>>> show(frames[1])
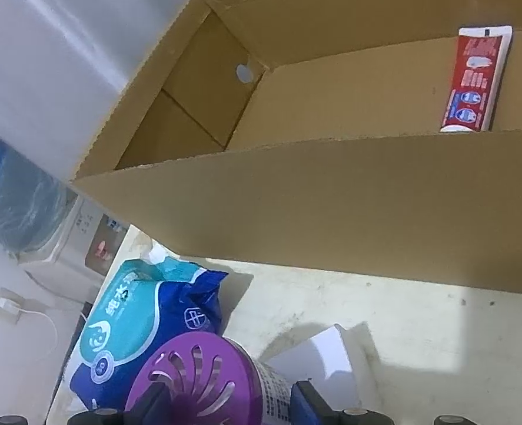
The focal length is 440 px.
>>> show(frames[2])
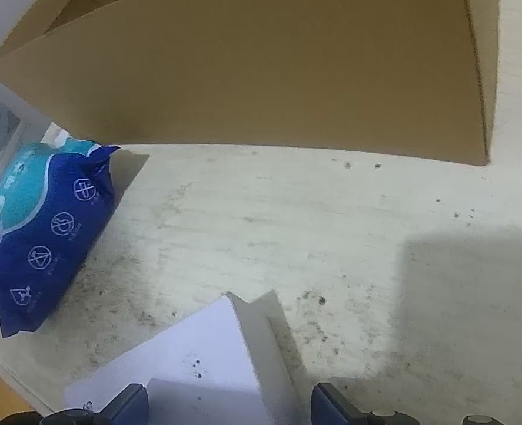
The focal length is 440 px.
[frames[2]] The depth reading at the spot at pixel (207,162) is 278 mm.
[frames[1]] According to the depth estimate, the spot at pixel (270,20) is 378 mm from the camera.
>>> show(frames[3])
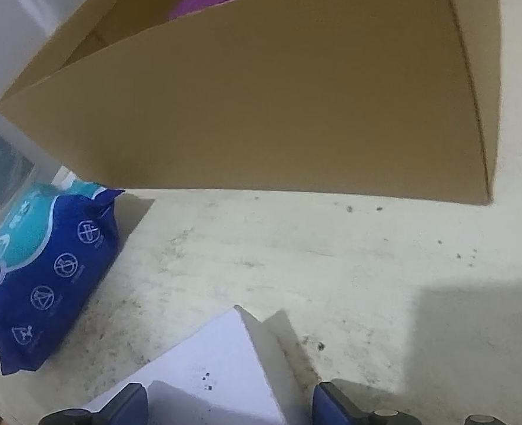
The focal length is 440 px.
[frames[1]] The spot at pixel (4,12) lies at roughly 509 mm from the camera.
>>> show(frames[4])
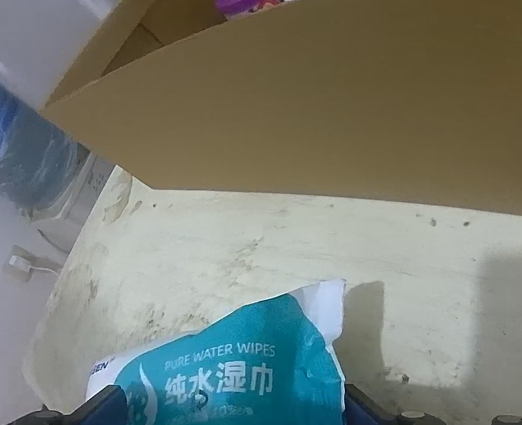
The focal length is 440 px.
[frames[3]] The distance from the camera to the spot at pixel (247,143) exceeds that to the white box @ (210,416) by 101 mm.
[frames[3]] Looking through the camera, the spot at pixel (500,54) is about 218 mm away.
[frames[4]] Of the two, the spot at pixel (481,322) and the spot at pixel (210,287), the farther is the spot at pixel (210,287).
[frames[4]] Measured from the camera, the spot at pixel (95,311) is 295 mm away.
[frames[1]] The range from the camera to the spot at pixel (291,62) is 418 mm.
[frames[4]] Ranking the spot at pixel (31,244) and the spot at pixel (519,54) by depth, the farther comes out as the spot at pixel (31,244).
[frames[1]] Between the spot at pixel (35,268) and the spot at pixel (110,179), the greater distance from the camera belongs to the spot at pixel (35,268).
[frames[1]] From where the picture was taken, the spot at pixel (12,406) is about 1056 mm away.
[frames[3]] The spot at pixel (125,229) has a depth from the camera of 312 mm.
